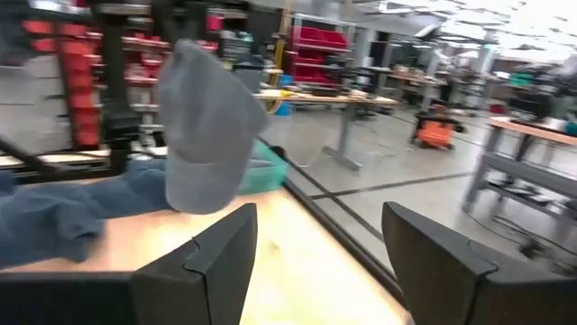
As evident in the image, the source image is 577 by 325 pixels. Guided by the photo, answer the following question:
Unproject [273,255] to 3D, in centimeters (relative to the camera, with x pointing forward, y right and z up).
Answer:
(50.3, -2.8, -15.7)

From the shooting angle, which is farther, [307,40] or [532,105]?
[307,40]

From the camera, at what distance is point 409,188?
289.4cm

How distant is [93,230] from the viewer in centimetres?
43.9

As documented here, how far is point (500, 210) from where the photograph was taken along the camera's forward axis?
2593mm

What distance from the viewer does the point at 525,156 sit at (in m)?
2.591

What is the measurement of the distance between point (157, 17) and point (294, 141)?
3.568 metres

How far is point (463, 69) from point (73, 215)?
5.871m

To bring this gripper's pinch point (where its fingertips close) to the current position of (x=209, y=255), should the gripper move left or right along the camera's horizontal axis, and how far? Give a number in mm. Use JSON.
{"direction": "left", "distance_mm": 29}

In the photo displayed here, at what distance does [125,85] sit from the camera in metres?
0.646

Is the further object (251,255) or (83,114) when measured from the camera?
(83,114)

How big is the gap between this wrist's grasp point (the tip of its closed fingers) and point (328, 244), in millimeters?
459

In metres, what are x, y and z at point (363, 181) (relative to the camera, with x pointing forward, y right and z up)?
(2.941, 0.751, -0.168)

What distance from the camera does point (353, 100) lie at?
279.9 cm

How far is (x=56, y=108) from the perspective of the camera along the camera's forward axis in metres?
2.440

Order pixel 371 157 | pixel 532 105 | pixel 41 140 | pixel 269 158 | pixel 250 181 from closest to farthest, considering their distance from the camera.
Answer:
pixel 250 181, pixel 269 158, pixel 532 105, pixel 41 140, pixel 371 157

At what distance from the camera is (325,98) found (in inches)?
105.87

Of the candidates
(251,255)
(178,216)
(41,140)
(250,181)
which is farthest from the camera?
(41,140)

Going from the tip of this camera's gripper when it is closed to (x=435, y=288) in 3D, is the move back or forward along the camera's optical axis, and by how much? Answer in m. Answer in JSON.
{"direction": "back", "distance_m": 0.037}

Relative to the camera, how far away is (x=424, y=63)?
16.758 feet

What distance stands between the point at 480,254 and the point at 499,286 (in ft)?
0.044

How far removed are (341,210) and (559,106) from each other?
1.770 meters

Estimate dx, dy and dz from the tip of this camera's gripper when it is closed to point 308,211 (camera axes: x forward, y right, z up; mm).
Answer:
(533, 32, -86)

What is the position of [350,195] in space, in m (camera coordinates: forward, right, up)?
(2.625, 0.548, -0.280)

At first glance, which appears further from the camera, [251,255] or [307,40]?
[307,40]

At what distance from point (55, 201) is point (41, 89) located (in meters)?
2.675

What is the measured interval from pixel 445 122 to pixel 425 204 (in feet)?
6.956
